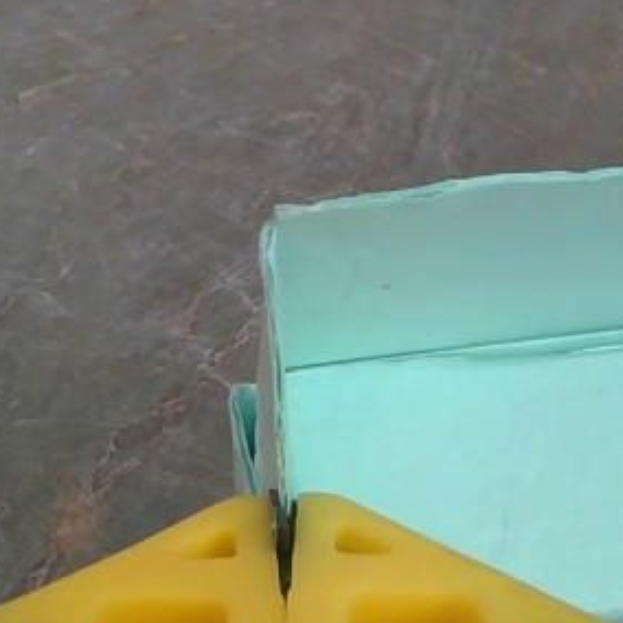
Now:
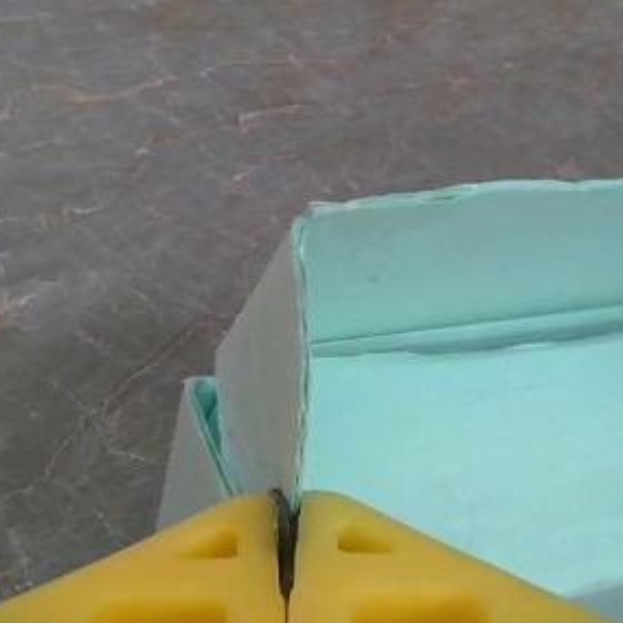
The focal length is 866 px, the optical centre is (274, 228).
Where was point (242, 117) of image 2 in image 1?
[21, 95]
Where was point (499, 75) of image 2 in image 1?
[262, 14]
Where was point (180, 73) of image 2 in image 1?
out of view
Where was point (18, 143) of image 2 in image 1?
out of view
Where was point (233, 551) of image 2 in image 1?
on the gripper
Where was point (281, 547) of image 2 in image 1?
on the gripper
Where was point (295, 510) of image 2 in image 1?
on the gripper
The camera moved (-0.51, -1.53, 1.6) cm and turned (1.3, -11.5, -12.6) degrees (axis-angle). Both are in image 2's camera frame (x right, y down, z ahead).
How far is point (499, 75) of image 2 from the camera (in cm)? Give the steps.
Match in image 1: (262, 14)
Lens distortion: small
Corrected for the turn = (262, 14) rotated by (-1.3, 11.5, 12.6) degrees = (482, 52)
Disparity in y = 52 - 75 = -23 px
Pixels from centre = 52 - 228 = -176 px
Depth = (focal length * move down - pixels from centre * move ahead) / disparity = (866 * (-1.53) - (-176) * 1.6) / (-23) = (-1324.98 - (-281.6)) / (-23) = -1043.38 / (-23) = 45.4 cm
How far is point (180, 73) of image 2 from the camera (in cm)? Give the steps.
Match in image 1: out of view, so can't triangulate
Depth by eye ~ 38.2 cm
